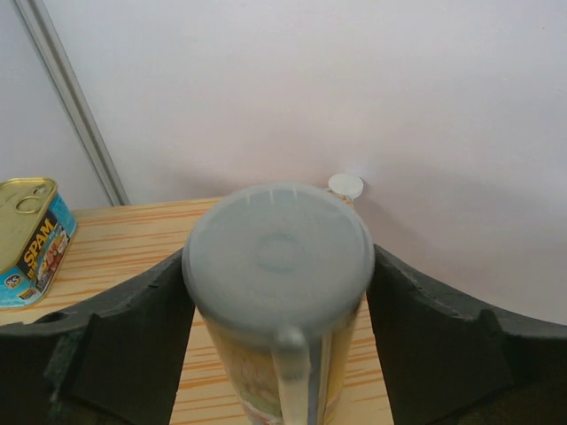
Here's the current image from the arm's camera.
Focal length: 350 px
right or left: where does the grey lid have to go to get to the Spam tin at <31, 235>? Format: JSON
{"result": "left"}
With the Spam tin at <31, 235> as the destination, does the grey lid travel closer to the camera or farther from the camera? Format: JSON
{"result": "farther"}
